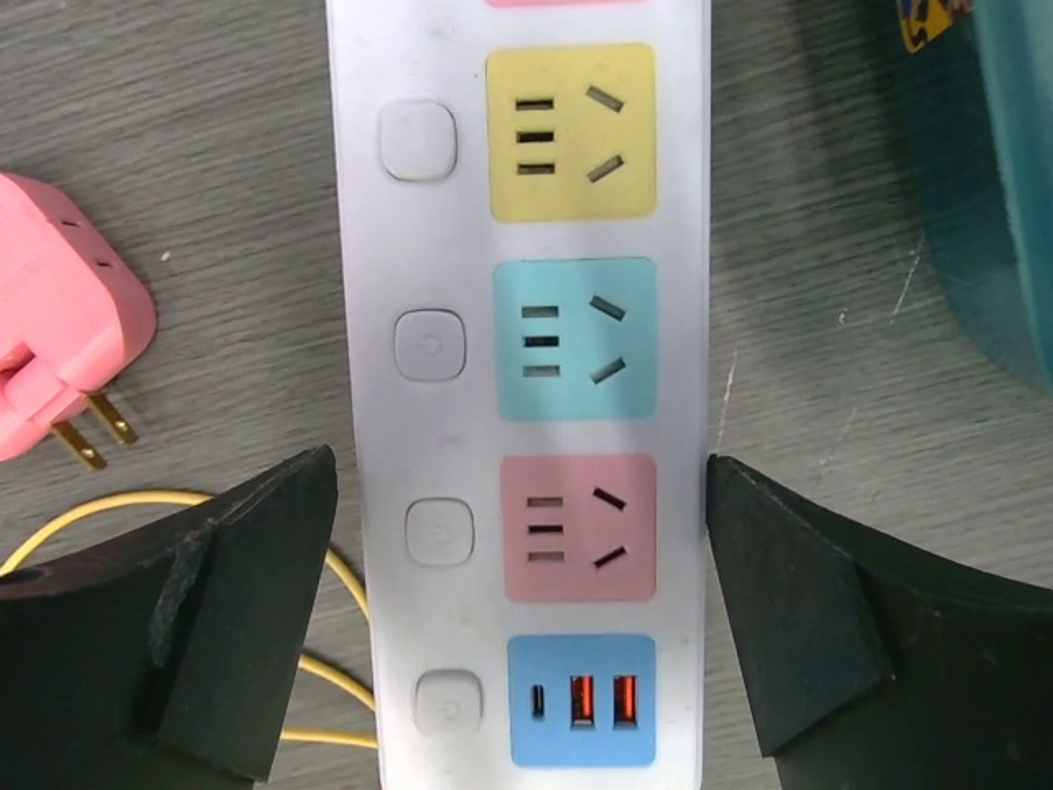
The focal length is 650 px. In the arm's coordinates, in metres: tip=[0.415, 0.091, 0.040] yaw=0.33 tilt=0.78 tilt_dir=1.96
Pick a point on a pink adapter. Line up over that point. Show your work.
Pink adapter: pixel (78, 316)
Spot straight below the gripper: (517, 472)
Offset right in the image ~ -0.106 m
Offset up in the image ~ 0.035 m
Image right, in the arm's axes = (cos(yaw), sin(yaw)) = (cos(0.33), sin(0.33)) = (0.946, 0.324)
Image up, in the arm's axes = (-sin(yaw), cos(yaw)) = (-0.324, 0.946)
Move = offset right * image right + offset up * image up = -0.106 * (0.946, 0.324) + 0.035 * (-0.324, 0.946) = (-0.112, -0.001) m
New position = tip + move = (0.415, 0.091) + (-0.112, -0.001) = (0.303, 0.090) m
Distance to move = sqrt((-0.112)**2 + (-0.001)**2) = 0.112 m
Lined up already (within 0.02 m)? 0.112 >= 0.02, so no
